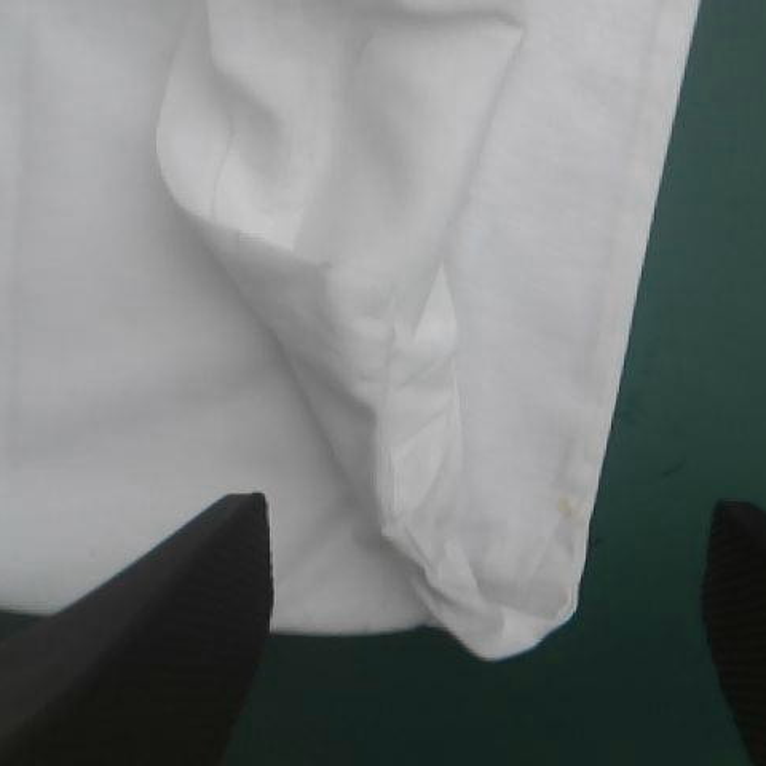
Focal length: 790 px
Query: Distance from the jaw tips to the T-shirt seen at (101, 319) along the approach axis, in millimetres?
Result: ~87 mm
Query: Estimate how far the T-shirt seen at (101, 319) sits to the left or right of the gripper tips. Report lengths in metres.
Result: left by 0.097 m
